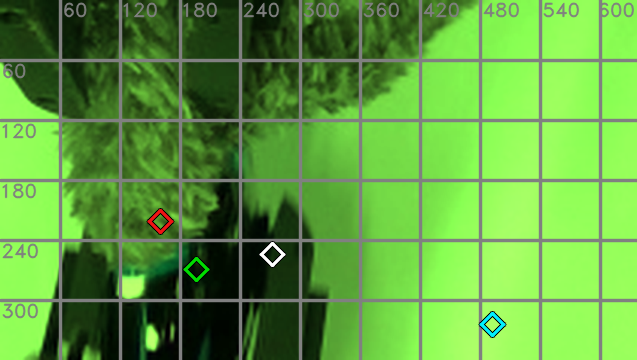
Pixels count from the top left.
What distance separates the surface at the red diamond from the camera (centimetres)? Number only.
10.2

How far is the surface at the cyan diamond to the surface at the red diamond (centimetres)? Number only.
15.1

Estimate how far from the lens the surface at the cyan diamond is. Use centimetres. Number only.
22.6

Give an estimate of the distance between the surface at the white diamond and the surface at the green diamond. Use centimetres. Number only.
1.7

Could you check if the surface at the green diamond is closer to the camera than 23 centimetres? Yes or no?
Yes

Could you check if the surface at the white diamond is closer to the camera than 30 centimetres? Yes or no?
Yes

